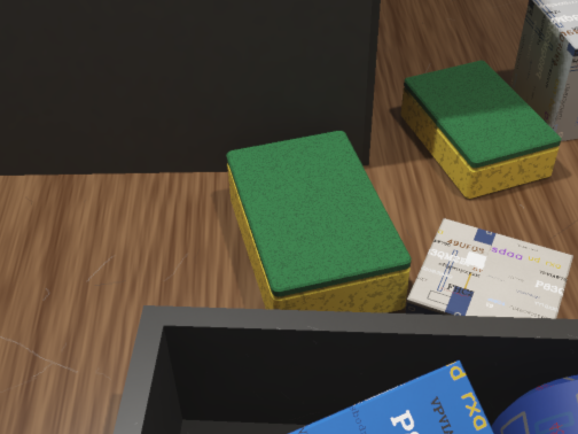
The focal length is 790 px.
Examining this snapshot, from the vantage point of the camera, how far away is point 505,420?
306mm

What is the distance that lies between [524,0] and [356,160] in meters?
0.295

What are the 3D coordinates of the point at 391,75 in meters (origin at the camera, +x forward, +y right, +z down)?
(0.580, 0.075, -0.104)

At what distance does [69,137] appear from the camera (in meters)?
0.484

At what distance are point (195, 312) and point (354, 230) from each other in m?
0.116

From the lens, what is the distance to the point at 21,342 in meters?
0.410

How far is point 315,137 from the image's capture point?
0.467 metres

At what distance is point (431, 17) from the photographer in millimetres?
637

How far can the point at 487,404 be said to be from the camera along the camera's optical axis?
35.0 cm

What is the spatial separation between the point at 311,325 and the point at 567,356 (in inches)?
4.13

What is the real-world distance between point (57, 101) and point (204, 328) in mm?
210

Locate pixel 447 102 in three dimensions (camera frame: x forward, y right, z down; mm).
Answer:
(502, 101, -73)

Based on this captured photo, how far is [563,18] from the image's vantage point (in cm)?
49.2

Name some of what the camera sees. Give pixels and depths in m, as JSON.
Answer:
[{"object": "sponge", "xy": [317, 227], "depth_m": 0.412}]

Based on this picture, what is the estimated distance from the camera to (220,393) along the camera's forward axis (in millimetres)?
355
